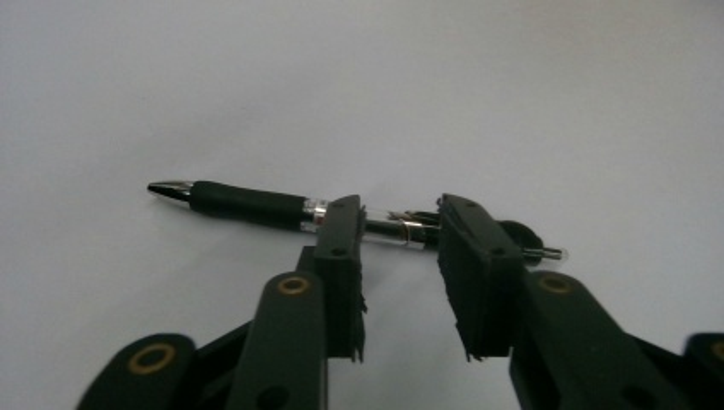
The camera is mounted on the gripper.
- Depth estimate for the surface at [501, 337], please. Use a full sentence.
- The distance between the lens and the surface at [501, 337] is 75mm.
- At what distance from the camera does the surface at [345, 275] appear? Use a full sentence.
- The distance from the camera to the surface at [345, 275] is 75mm.
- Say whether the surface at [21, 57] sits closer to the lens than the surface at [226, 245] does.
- no
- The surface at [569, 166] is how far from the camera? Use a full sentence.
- The distance from the camera to the surface at [569, 166] comes out to 159mm.
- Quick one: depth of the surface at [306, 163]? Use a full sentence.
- The distance from the camera to the surface at [306, 163] is 144mm.
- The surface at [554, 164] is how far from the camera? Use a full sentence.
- The camera is separated from the surface at [554, 164] by 158mm.
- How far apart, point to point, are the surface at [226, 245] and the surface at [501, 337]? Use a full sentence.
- The distance separating the surface at [226, 245] and the surface at [501, 337] is roughly 92mm.
